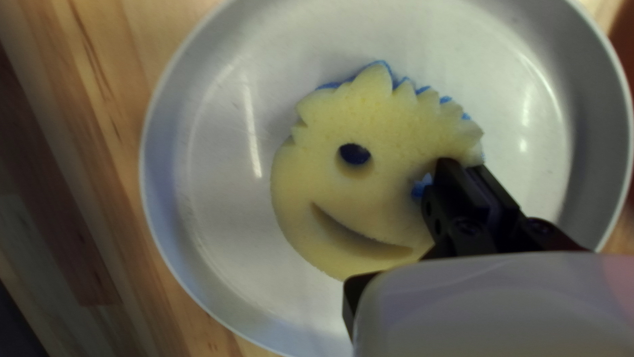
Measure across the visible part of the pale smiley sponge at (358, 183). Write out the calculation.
True span ≈ 9.7 cm
Edges: (310, 263), (414, 91)
Span in pixels = sqrt((414 - 310)^2 + (263 - 91)^2) = 201 px
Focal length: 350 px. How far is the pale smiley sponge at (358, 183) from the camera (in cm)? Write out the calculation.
Distance from the camera = focal length * true span / span in pixels = 350 * 9.7 / 201 = 16.9 cm
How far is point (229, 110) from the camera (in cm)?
19.0
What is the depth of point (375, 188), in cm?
16.2
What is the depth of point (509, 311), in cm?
6.8
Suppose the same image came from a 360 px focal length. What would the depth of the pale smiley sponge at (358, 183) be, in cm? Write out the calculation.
Distance from the camera = focal length * true span / span in pixels = 360 * 9.7 / 201 = 17.4 cm
